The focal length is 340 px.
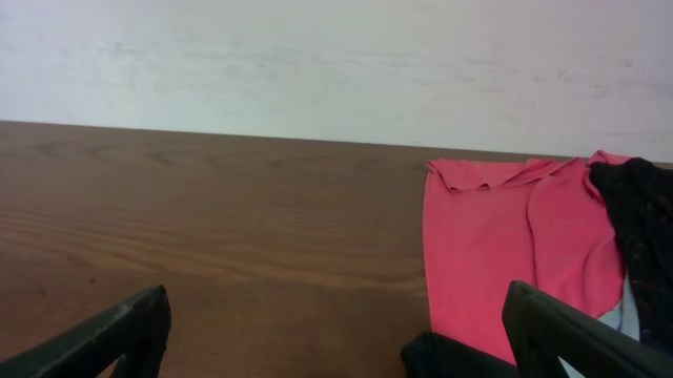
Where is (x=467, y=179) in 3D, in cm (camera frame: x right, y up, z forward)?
(18.3, 1.2, 46.6)

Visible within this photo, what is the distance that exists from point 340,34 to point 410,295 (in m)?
0.389

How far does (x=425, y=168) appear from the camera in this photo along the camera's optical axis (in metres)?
0.522

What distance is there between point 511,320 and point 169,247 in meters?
0.346

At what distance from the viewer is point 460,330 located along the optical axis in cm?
27.7

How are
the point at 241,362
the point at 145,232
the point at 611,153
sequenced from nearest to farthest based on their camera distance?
the point at 241,362 → the point at 145,232 → the point at 611,153

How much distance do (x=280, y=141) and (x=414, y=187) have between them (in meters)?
0.251

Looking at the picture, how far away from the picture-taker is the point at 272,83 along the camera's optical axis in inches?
21.98

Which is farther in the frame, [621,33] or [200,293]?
[621,33]

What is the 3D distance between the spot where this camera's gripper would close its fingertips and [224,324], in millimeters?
220

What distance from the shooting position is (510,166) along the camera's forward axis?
501 millimetres

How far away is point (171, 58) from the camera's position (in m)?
0.557

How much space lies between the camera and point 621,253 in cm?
35.9

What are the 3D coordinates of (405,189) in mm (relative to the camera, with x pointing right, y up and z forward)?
(99, -3, 470)

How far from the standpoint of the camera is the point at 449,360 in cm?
24.6

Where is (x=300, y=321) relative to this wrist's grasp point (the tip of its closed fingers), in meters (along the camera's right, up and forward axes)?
(-0.028, -0.077, 0.190)

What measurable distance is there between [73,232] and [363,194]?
0.340 metres

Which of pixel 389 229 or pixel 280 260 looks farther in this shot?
pixel 389 229

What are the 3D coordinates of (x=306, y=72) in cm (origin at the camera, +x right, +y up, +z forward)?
(-4.3, 18.3, 54.4)

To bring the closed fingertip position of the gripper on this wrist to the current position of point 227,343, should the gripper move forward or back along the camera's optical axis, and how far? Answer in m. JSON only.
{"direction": "forward", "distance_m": 0.171}

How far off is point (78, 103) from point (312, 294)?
0.596m

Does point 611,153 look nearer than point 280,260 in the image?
No

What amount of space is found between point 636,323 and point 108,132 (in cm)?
76.5

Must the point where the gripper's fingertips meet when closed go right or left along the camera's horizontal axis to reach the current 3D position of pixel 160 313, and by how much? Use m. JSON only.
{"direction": "left", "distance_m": 0.047}

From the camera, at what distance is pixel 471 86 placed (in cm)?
52.6

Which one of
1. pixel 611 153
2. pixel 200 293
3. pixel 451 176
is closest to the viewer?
pixel 200 293

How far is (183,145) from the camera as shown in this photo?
1.874 feet
